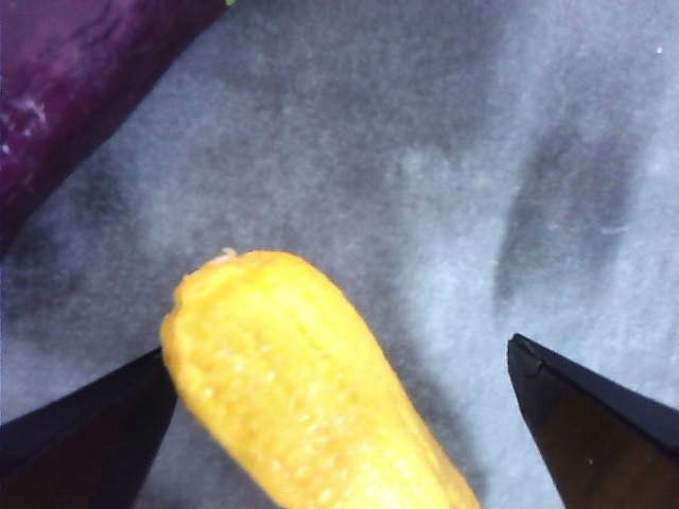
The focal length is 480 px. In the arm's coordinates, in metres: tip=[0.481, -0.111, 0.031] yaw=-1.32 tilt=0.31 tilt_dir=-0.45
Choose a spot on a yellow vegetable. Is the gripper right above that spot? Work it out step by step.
Yellow vegetable: at (309, 403)
Where the gripper would land: (347, 352)
Gap right in the picture ~ -0.014 m
Gap up in the picture ~ -0.003 m
Picture right, in the arm's axes = (cos(yaw), sin(yaw)) = (cos(-1.32), sin(-1.32)) = (0.248, -0.969)
Picture up, in the arm's axes = (-sin(yaw), cos(yaw)) = (0.969, 0.248)
Move = gap right * picture right + gap up * picture up = -0.014 * (0.248, -0.969) + (-0.003) * (0.969, 0.248) = (-0.006, 0.013) m
Target = tip + move = (0.481, -0.111) + (-0.006, 0.013) = (0.475, -0.098) m
Length of the move = sqrt((-0.006)**2 + 0.013**2) = 0.014 m
Lined up (within 0.02 m)? 0.014 < 0.02, so yes
